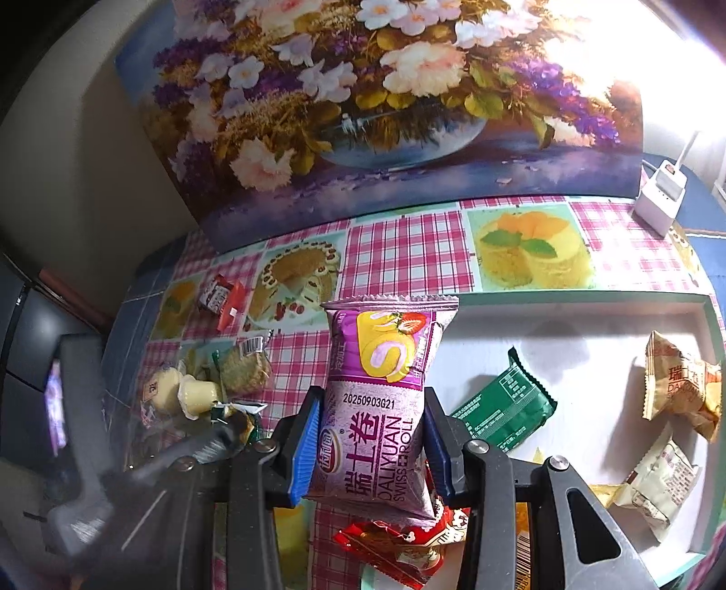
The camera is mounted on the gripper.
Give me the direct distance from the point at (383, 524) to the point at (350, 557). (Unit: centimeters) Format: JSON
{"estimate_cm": 7.8}

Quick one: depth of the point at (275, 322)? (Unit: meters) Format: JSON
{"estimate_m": 0.273}

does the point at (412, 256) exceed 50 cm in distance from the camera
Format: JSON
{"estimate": false}

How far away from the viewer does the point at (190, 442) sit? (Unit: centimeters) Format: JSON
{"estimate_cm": 10.7}

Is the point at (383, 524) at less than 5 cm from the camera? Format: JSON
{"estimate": false}

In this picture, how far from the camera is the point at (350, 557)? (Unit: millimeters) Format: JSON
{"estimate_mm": 151}

